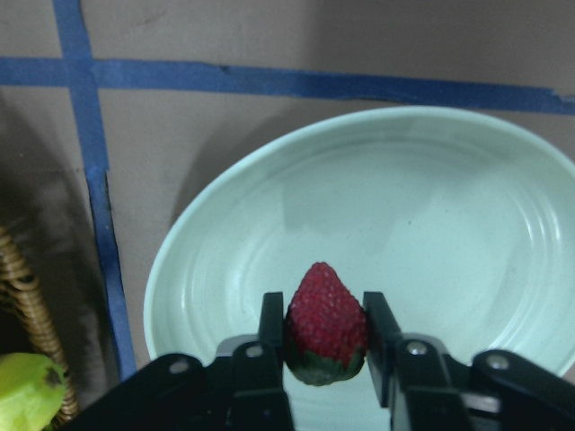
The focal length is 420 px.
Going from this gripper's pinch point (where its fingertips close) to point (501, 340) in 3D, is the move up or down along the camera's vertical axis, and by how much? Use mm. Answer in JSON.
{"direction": "down", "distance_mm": 24}

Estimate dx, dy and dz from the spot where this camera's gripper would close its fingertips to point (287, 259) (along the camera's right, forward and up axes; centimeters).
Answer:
(-1.4, 1.9, 1.9)

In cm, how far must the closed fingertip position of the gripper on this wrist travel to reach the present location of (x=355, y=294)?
3.7

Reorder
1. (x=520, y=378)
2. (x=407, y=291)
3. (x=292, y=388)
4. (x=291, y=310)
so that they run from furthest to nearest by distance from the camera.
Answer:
(x=292, y=388) > (x=407, y=291) > (x=291, y=310) > (x=520, y=378)

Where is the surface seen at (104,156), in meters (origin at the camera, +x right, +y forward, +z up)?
(-0.073, 0.161, 0.022)

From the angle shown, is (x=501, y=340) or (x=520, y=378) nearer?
(x=520, y=378)

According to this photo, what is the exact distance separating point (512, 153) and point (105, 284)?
0.176 meters

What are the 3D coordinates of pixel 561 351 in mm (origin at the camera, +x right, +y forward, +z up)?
(126, 198, -65)

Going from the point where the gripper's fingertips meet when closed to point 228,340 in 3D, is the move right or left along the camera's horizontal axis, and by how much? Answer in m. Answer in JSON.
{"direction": "left", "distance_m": 0.030}

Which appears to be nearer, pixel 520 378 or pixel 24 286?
pixel 520 378

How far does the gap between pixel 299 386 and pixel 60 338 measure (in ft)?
0.398

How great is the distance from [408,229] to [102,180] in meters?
0.125

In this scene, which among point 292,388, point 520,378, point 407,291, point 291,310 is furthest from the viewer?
point 292,388

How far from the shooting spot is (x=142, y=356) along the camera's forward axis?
0.214 metres

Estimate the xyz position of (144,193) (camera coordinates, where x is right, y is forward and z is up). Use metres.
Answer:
(-0.061, 0.169, 0.008)

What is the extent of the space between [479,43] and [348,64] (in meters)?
0.047

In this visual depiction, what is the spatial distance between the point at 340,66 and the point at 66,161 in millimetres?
109

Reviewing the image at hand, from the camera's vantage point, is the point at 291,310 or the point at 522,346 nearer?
the point at 291,310

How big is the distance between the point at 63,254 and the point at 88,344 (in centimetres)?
5.4

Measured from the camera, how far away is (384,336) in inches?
4.78

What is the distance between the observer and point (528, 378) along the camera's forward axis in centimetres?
9.8

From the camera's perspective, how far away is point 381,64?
14.9 cm

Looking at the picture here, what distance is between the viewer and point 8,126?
0.504 ft

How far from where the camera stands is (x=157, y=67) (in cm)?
14.7

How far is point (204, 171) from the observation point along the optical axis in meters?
0.166

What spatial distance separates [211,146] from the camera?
161mm

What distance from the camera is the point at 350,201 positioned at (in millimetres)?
166
